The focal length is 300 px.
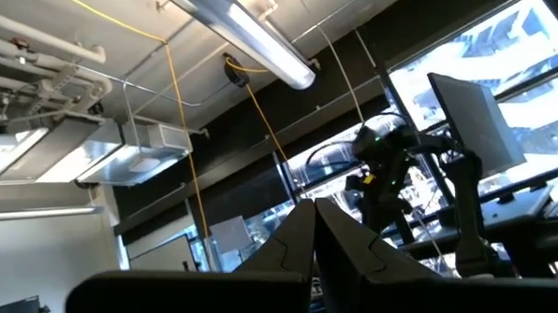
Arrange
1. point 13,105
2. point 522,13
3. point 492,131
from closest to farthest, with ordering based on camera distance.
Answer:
point 492,131
point 13,105
point 522,13

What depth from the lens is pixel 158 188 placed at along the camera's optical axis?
3701 mm

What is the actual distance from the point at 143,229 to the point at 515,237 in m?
3.845

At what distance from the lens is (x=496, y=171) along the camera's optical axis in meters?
1.008

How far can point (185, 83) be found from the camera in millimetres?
2822

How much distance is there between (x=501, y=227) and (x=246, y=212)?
274.4 centimetres

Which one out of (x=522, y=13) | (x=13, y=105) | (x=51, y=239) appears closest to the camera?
(x=13, y=105)

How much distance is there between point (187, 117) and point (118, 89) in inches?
32.40

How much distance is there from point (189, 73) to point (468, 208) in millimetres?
2512

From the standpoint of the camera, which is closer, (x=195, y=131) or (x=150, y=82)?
(x=150, y=82)

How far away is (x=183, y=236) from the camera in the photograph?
358.1 centimetres

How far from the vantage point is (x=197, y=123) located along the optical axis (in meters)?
3.448

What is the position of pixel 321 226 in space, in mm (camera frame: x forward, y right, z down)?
(85, 12, 20)

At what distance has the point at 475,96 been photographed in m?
1.184

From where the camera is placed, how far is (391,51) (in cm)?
283.6

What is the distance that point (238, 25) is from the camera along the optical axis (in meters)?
1.703

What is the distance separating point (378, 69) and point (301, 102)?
804 millimetres

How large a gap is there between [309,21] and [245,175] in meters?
1.721

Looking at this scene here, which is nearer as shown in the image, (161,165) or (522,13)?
(522,13)

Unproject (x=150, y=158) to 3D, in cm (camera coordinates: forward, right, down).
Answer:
(311.8, -133.2, 2.0)

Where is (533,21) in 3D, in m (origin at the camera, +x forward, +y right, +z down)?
(2.589, 2.170, -1.152)

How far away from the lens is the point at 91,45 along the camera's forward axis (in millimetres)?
2132

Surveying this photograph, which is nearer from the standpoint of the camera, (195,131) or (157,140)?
(157,140)
